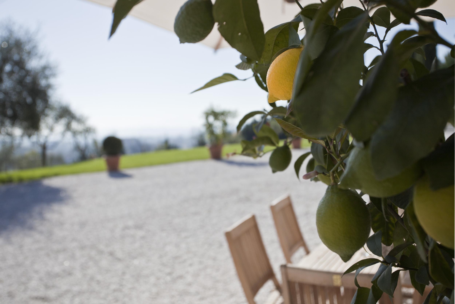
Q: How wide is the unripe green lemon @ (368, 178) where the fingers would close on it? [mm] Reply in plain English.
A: A gripper closing on the unripe green lemon @ (368, 178) needs an opening of about 61 millimeters.
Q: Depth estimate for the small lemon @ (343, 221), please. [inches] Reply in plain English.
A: The small lemon @ (343, 221) sits 18.5 inches from the camera.
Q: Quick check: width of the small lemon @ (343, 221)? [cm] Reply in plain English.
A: Side to side, the width of the small lemon @ (343, 221) is about 6.0 centimeters.
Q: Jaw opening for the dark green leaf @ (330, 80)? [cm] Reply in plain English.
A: The real width of the dark green leaf @ (330, 80) is roughly 5.2 centimeters.
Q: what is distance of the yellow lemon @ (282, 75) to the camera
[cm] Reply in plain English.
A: In this image, the depth of the yellow lemon @ (282, 75) is roughly 53.9 centimeters.
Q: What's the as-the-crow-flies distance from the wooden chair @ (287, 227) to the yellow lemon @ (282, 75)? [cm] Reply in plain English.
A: The distance of the wooden chair @ (287, 227) from the yellow lemon @ (282, 75) is about 315.0 centimeters.
